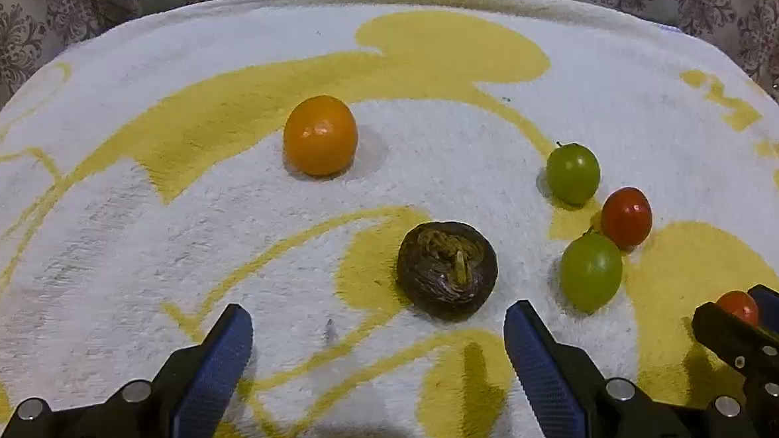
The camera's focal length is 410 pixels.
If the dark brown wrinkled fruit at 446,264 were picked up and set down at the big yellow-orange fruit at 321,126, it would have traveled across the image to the left.
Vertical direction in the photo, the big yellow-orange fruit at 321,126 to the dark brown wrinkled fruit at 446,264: down.
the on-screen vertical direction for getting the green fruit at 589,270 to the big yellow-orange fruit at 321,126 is up
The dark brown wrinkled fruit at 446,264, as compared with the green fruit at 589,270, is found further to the left in the image.
